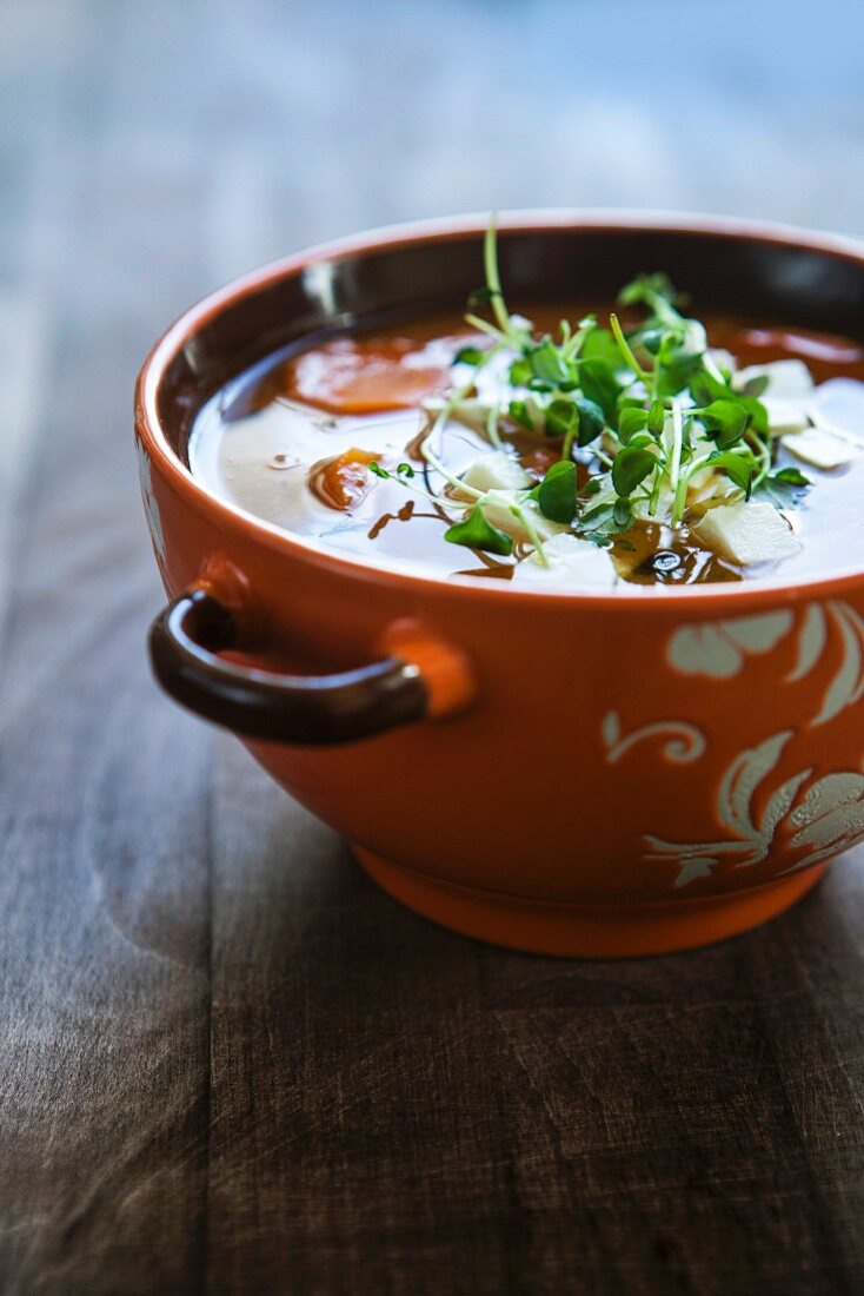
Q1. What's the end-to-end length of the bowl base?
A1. 0.07 m

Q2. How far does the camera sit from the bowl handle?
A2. 0.31 m

